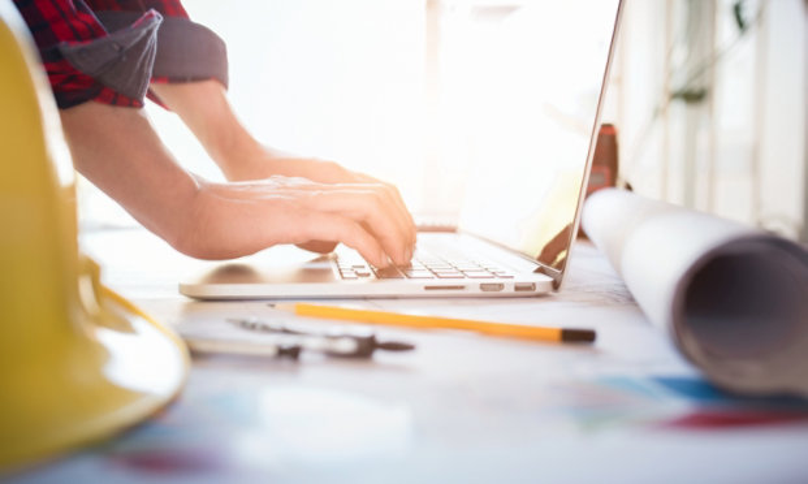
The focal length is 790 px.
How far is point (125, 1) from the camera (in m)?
0.63
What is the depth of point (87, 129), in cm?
50.6
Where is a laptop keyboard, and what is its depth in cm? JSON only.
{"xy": [424, 268], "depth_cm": 51.0}
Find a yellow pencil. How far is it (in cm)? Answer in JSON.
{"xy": [440, 322], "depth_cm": 38.1}
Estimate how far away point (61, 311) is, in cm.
28.7
